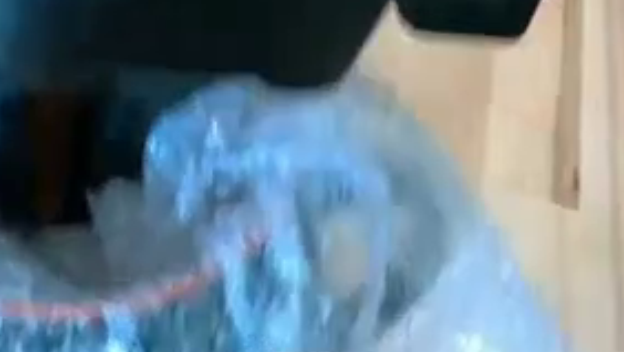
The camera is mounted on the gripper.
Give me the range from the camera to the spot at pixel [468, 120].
about 34.0cm
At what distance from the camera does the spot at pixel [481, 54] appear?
about 36.4cm
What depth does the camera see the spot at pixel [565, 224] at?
about 32.7cm
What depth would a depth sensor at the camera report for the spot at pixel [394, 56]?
about 34.7cm
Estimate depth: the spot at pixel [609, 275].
about 32.1cm
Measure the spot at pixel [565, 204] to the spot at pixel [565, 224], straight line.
about 1.0cm
